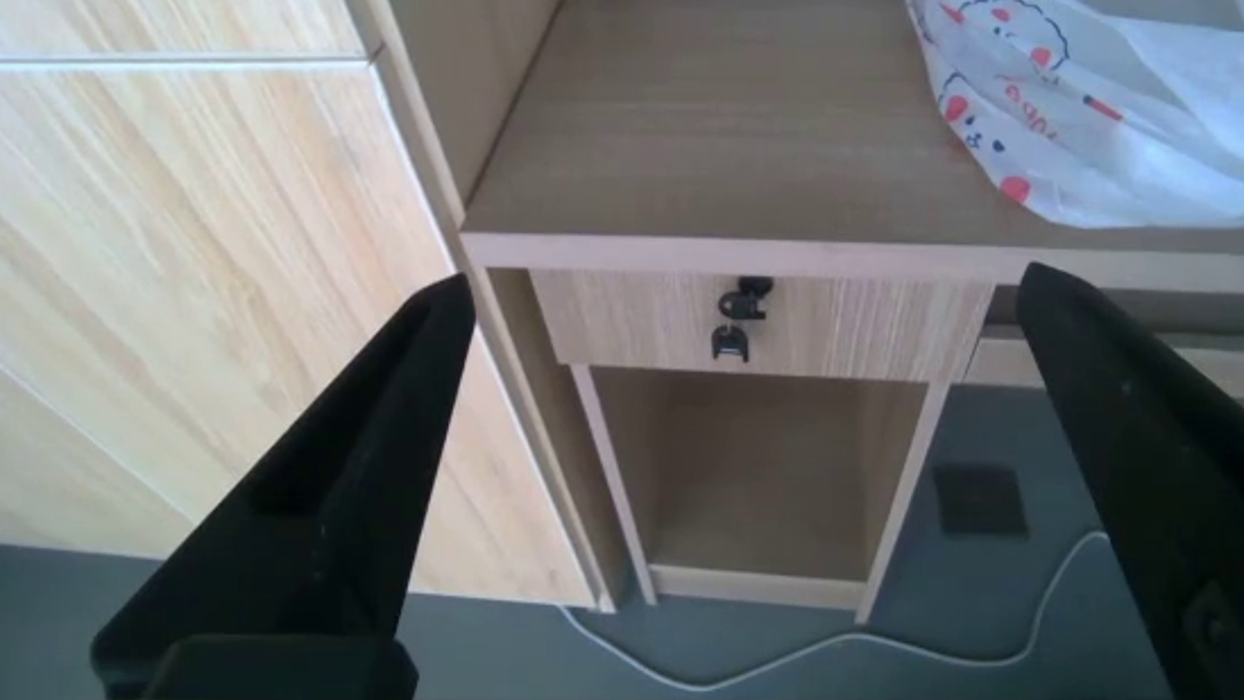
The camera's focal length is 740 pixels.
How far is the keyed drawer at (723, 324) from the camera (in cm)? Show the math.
True size ≈ 28.8 cm
Opposite edges: (547, 319), (978, 333)
Apparent size = sqrt((978 - 547)^2 + (333 - 319)^2) = 431 px
Depth = focal length * true size / apparent size = 740 * 28.8 / 431 = 49.4 cm
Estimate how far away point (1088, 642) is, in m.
0.968
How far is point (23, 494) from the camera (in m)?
0.850
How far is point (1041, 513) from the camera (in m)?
1.056
